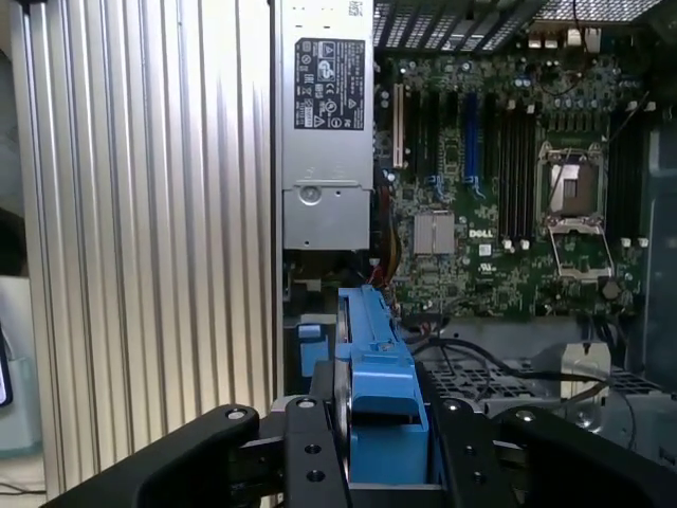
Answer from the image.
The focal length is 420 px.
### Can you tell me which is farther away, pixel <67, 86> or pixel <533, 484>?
Pixel <67, 86>.

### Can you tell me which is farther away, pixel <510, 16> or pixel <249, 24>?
Pixel <249, 24>.

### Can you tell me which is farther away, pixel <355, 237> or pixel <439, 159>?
Pixel <439, 159>.

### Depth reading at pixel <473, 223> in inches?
18.2 inches.

